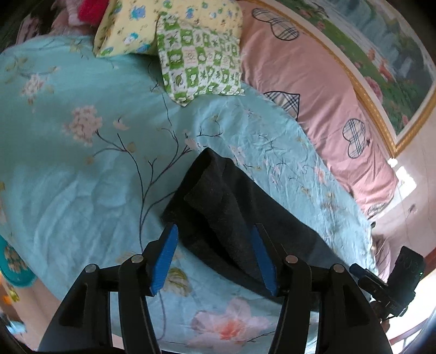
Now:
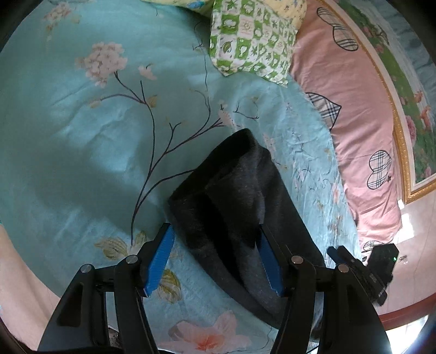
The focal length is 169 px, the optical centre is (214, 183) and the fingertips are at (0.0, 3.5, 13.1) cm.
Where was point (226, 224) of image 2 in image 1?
[206, 220]
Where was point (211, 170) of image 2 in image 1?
[188, 188]
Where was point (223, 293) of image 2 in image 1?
[228, 281]
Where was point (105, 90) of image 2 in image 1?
[93, 148]
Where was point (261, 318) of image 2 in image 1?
[273, 299]
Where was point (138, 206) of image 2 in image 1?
[141, 225]
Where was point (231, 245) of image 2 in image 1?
[216, 236]
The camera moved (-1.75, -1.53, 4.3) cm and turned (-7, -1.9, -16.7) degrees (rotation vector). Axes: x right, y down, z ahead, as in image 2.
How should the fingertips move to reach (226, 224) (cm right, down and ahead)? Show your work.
Match in image 1: (206, 220)
Lens distortion: small
With the camera's turn undone = (206, 220) rotated by (7, 1.9, 16.7) degrees = (204, 196)
Parallax in y = 196 - 224 = -28 px
Pixels from centre = 196 - 183 = 13 px
Depth = (focal length * move down - pixels from centre * move ahead) / parallax = (169 * (-1.53) - 13 * 4.3) / (-28) = (-258.57 - 55.9) / (-28) = -314.47 / (-28) = 11.2 cm
Right of the camera = (x - centre x) * depth / focal length = (226 - 214) * 11.2 / 169 = 0.8 cm
Down from the camera = (y - centre y) * depth / focal length = (224 - 183) * 11.2 / 169 = 2.7 cm
Offset = (right, down, depth) - fingertips = (0.8, 2.7, 11.2) - (0.0, 3.5, 13.1) = (0.8, -0.8, -1.9) cm
Between the fingers? maybe
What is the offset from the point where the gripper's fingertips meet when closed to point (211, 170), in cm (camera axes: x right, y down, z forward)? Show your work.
Match in image 1: (188, 188)
Lens distortion: small
With the camera's turn undone = (188, 188) rotated by (7, 1.9, 16.7) degrees = (196, 161)
Parallax in x = 196 - 211 = -15 px
Pixels from centre = 196 - 214 = -18 px
Depth = (focal length * move right - pixels from centre * move ahead) / parallax = (169 * (-1.75) - (-18) * 4.3) / (-15) = (-295.75 - (-77.4)) / (-15) = -218.35 / (-15) = 14.6 cm
Right of the camera = (x - centre x) * depth / focal length = (211 - 214) * 14.6 / 169 = -0.3 cm
Down from the camera = (y - centre y) * depth / focal length = (170 - 183) * 14.6 / 169 = -1.1 cm
Offset = (right, down, depth) - fingertips = (-0.3, -1.1, 14.6) - (0.0, 3.5, 13.1) = (-0.3, -4.6, 1.5) cm
Between the fingers? no
